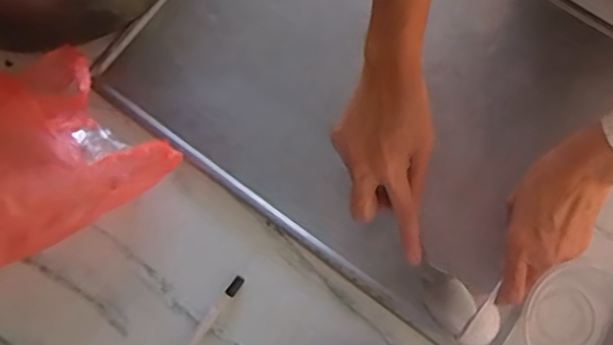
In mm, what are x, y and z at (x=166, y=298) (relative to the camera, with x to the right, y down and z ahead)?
(-112, 104, 557)

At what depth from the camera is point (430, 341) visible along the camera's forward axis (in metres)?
0.502

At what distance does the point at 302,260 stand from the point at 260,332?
0.067 meters

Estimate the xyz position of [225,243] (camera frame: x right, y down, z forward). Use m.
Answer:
(-0.066, 0.060, 0.555)

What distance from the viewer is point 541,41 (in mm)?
527

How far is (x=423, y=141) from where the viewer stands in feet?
1.472

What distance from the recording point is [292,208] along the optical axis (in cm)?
54.3

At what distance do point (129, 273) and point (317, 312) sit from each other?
0.167 meters

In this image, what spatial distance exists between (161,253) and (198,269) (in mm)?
37

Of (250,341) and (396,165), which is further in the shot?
(250,341)

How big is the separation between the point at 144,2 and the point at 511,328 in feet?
1.466

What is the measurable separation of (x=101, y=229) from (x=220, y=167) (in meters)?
0.114

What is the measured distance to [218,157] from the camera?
56.0 centimetres

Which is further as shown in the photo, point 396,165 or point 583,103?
point 583,103

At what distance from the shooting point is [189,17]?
60.0 centimetres

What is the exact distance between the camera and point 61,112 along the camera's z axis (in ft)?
1.680

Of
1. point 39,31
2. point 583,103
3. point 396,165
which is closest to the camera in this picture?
point 396,165

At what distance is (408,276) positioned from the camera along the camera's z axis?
19.88 inches

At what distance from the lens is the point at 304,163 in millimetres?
554

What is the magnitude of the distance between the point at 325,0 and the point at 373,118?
18.9cm

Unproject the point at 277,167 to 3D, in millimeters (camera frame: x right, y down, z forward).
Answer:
(-23, -6, 554)

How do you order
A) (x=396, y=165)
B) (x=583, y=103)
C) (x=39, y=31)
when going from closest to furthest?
(x=396, y=165), (x=583, y=103), (x=39, y=31)

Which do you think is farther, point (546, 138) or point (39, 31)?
point (39, 31)
